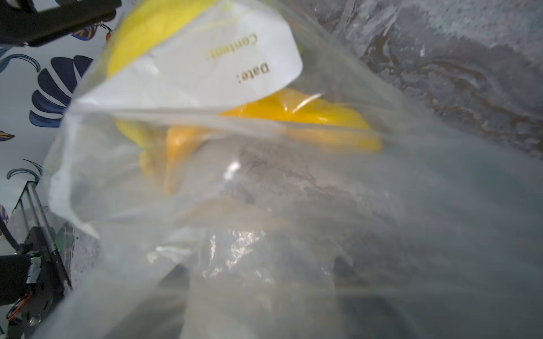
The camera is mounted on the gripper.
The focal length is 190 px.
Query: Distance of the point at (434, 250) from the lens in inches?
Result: I'd estimate 3.8 inches.
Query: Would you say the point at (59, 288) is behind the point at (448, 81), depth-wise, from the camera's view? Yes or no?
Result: yes
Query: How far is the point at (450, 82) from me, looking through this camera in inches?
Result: Its depth is about 4.4 inches.
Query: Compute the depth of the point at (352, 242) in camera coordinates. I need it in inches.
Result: Estimated at 4.4 inches.
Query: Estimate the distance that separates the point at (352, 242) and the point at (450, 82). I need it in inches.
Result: About 4.2 inches apart.
